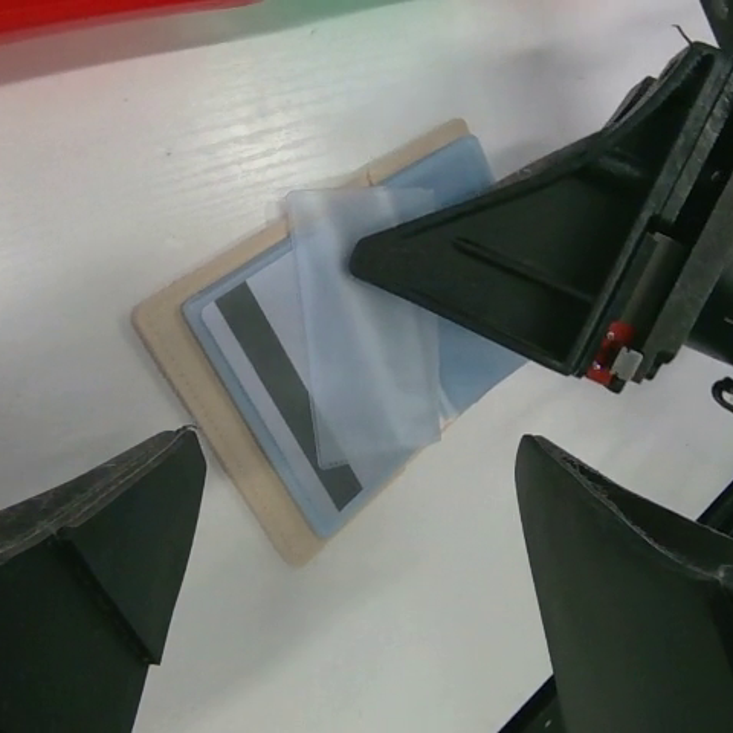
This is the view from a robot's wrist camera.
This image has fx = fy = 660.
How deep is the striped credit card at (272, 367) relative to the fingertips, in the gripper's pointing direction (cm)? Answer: 5.9 centimetres
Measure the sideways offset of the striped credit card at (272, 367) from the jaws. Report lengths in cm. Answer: left: 3.1 centimetres
